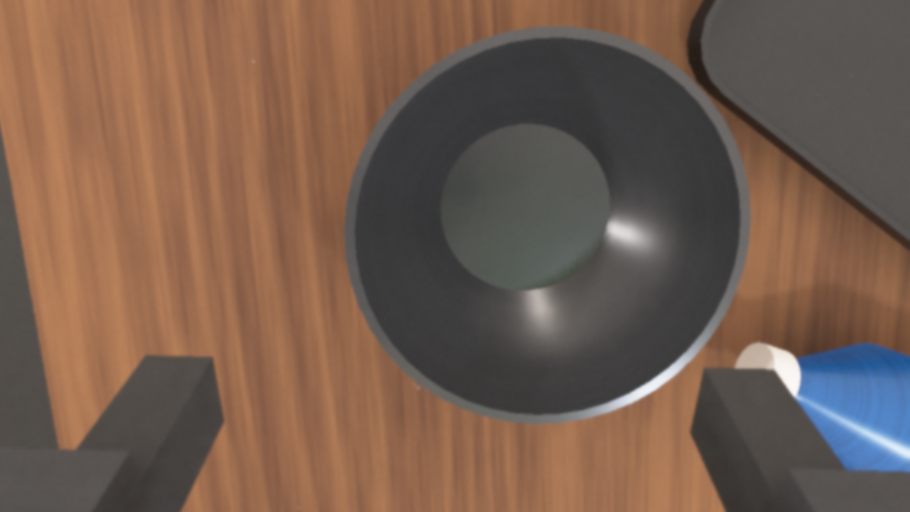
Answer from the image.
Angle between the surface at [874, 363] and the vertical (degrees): 14 degrees
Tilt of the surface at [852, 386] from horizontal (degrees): 47 degrees
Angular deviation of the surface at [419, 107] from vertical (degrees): 23 degrees
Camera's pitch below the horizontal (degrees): 74 degrees
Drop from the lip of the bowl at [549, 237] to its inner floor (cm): 6 cm
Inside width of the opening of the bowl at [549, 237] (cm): 16 cm
